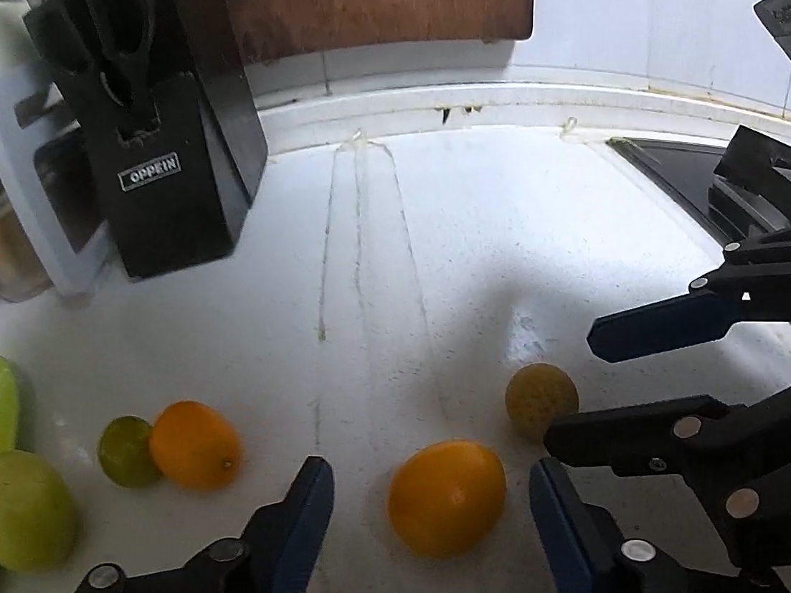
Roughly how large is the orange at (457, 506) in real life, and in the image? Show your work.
Actual span ~ 3.0 cm
Opposite edges: (412, 456), (484, 536)
Span in pixels = sqrt((484 - 412)**2 + (536 - 456)**2) = 108 px
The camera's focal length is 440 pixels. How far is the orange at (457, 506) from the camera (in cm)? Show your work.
Distance = focal length * actual span / span in pixels = 440 * 3.0 / 108 = 12.2 cm
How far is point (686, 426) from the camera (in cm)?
8.8
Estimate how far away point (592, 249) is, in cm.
23.9
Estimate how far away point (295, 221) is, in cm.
27.3
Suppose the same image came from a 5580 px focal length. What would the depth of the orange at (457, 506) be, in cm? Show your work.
Distance = focal length * actual span / span in pixels = 5580 * 3.0 / 108 = 155.0 cm
